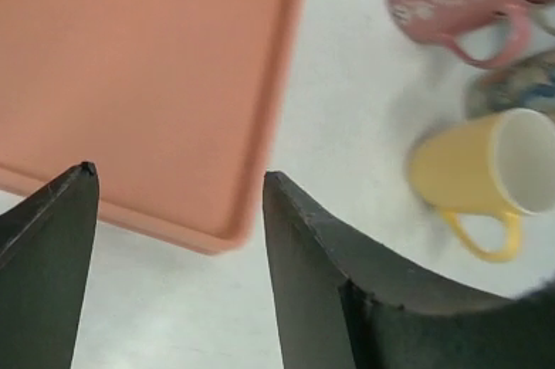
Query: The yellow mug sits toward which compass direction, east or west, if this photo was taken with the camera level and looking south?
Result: west
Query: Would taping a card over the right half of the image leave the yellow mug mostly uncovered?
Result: no
